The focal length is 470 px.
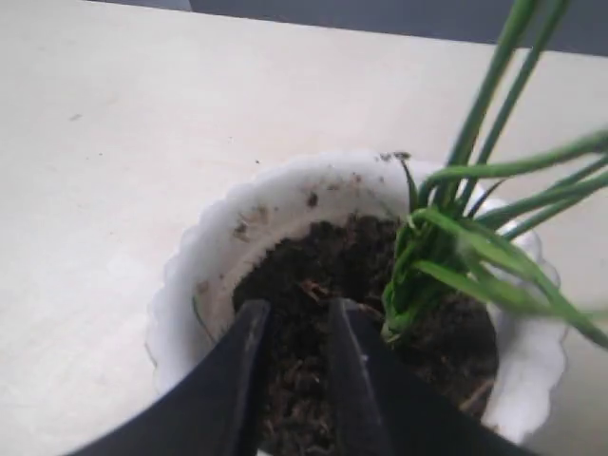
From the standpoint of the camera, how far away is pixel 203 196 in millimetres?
306

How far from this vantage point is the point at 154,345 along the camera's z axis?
151 millimetres

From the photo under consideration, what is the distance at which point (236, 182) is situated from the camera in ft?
1.019

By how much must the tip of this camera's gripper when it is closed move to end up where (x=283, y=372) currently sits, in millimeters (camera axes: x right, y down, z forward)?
(-6, 27, 49)

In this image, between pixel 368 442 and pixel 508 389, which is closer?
pixel 368 442

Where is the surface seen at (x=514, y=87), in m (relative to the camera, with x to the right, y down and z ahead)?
(0.148, -0.084, 0.330)

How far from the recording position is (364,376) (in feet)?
0.265

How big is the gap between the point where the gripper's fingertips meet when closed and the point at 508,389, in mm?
60

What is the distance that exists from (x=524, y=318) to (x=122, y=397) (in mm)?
180

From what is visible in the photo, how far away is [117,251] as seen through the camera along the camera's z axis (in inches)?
11.20

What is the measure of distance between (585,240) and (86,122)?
366mm

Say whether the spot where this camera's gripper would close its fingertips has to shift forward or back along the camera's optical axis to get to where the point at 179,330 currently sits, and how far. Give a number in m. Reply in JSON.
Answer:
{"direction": "forward", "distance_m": 0.035}

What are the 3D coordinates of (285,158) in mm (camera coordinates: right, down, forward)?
(-12, -35, 321)

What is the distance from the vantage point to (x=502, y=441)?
0.205 ft

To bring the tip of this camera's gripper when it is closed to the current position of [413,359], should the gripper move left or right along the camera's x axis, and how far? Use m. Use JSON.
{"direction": "right", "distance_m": 0.038}

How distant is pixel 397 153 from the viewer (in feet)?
1.016

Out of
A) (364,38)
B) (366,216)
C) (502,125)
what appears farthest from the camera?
(364,38)

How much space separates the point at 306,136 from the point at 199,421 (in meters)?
0.280

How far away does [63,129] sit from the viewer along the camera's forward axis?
0.386 meters

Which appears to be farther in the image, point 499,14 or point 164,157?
point 499,14

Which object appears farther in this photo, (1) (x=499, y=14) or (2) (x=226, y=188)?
(1) (x=499, y=14)

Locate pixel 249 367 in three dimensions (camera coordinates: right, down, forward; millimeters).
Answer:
(-10, 28, 84)

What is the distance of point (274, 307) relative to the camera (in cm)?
18.2

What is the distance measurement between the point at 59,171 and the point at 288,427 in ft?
0.913

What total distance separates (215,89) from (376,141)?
15.6cm

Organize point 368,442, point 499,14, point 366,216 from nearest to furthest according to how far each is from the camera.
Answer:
point 368,442, point 366,216, point 499,14

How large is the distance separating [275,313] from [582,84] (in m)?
0.287
